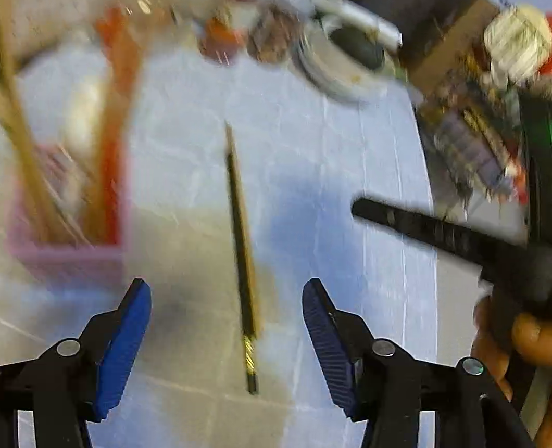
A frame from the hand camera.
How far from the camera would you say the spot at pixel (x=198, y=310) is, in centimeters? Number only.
25.9
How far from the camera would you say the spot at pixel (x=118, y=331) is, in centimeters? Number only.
8.2
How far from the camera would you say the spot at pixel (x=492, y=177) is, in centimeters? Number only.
55.9
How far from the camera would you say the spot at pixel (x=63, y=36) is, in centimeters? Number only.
40.7
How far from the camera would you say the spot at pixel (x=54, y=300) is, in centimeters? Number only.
20.4
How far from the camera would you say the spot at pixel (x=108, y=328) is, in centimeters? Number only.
8.2
